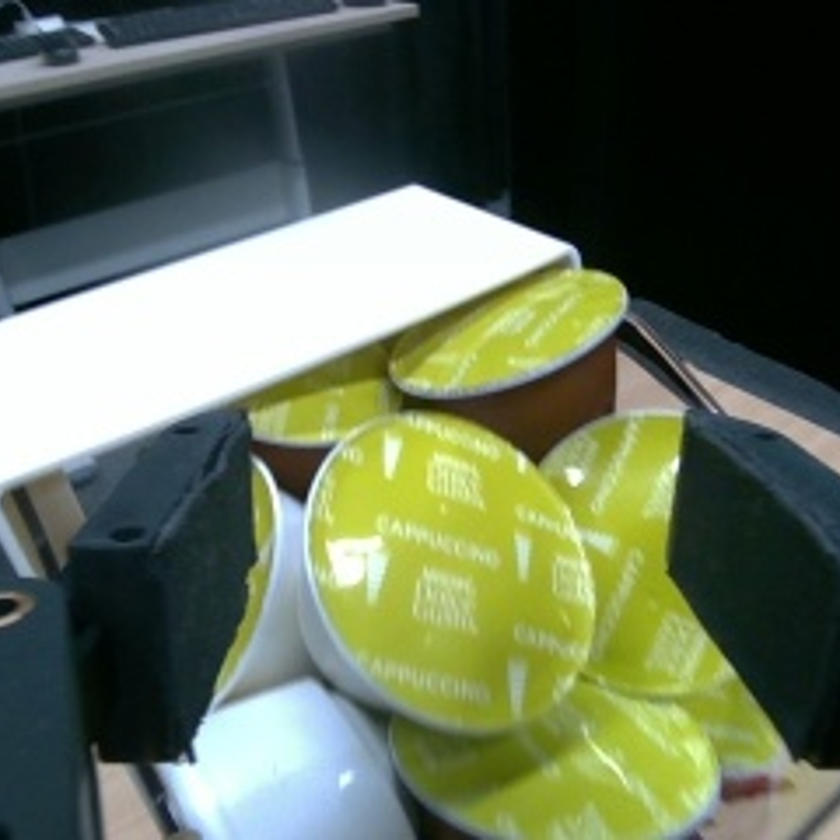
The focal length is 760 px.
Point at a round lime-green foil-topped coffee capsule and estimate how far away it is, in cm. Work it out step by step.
Location: (446, 568)
Edges: (444, 729), (454, 418)
Size in pixels = sqrt((454 - 444)^2 + (729 - 418)^2) = 311 px
Actual size: about 5.2 cm
Depth = focal length * actual size / size in pixels = 760 * 5.2 / 311 = 12.7 cm
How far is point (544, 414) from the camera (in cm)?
15.1
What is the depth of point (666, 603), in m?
0.140
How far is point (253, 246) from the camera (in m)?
0.197
